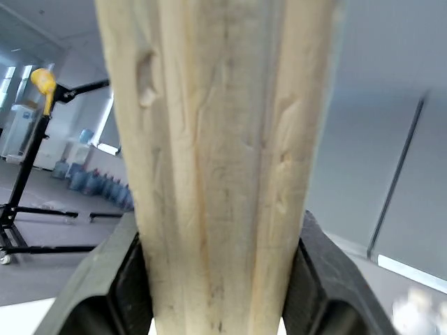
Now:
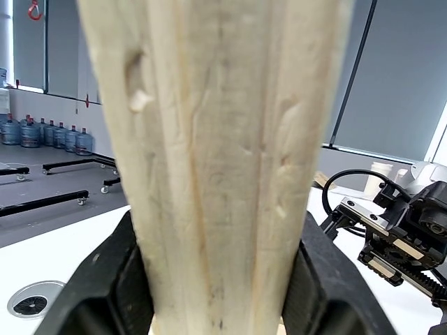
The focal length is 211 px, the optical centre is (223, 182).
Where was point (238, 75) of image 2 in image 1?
moved
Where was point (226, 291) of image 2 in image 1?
moved
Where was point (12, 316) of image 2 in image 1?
out of view
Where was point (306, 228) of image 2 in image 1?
on the gripper
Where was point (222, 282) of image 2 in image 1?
moved
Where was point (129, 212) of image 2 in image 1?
on the gripper
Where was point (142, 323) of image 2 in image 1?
on the gripper
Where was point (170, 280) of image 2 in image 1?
moved
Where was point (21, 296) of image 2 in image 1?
out of view
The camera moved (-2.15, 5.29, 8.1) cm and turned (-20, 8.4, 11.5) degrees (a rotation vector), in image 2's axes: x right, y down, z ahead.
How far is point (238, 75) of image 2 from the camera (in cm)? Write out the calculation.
Match in image 1: it moved, so can't triangulate
Depth: about 4.2 cm
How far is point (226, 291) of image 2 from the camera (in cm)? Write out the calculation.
Match in image 1: it moved, so can't triangulate
Depth: about 6.3 cm
